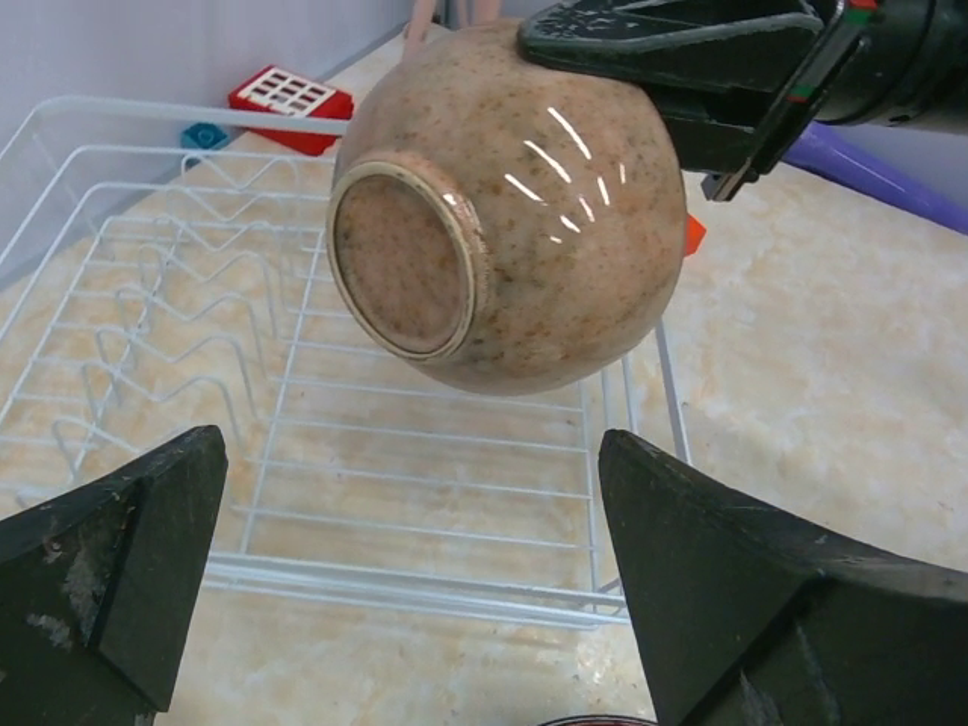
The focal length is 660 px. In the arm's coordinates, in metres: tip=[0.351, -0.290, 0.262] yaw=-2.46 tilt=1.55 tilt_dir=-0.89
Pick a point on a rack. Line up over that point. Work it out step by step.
Rack: pixel (144, 318)
Going straight down, the gripper lands at: (411, 693)
Offset right in the image: about -0.196 m
Offset up in the image: about 0.250 m
Image right, in the arm's axes = (cos(yaw), sin(yaw)) = (cos(-2.46), sin(-2.46)) = (-0.777, -0.630)
Image up, in the arm's axes = (-sin(yaw), cos(yaw)) = (0.630, -0.777)
Move = offset right * image right + offset up * image up = -0.196 * (-0.777, -0.630) + 0.250 * (0.630, -0.777) = (0.310, -0.071) m
Target = tip + move = (0.351, -0.290) + (0.310, -0.071) = (0.661, -0.361) m
Distance to move = sqrt(0.310^2 + (-0.071)^2) = 0.318 m
Lined up before moving (within 0.02 m)? 0.318 >= 0.02, so no
